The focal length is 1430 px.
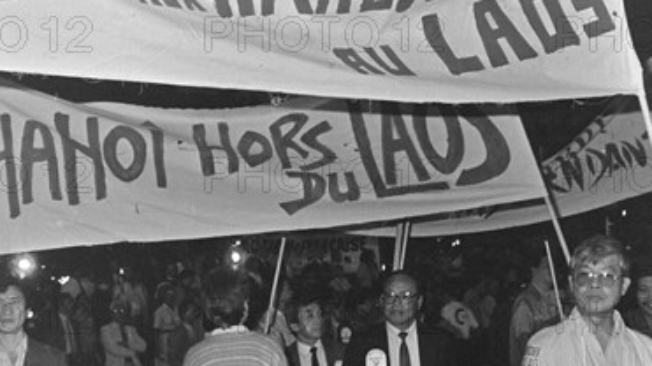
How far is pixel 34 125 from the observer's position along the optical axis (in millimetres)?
8957

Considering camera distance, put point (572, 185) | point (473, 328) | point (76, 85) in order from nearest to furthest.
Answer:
point (572, 185) → point (473, 328) → point (76, 85)

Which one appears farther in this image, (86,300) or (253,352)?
(86,300)

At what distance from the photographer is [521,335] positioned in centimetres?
1232

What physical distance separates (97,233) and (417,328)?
2066 millimetres

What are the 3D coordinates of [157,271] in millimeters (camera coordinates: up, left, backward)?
(-1398, 2656, -22592)

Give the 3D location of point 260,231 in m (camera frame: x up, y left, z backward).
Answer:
(-0.32, 0.43, -9.43)

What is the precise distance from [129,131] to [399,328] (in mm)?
2242

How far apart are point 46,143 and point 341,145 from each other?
2087 millimetres

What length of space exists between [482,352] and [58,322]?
526cm

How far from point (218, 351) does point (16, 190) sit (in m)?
2.24

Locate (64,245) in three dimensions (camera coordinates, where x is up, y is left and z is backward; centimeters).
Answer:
(-38, 159, -875)

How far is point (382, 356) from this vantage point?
8.50 meters

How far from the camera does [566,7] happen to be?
6.76 metres

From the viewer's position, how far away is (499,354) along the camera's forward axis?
46.5 ft

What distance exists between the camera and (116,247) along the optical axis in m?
24.2

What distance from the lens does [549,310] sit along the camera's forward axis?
1261 cm

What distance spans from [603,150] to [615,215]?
54.4 feet

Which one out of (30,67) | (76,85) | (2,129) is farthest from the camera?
(76,85)

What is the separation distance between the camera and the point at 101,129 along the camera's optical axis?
924 cm

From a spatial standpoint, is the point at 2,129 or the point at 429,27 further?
the point at 2,129

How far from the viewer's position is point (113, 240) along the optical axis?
352 inches

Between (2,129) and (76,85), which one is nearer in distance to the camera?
(2,129)
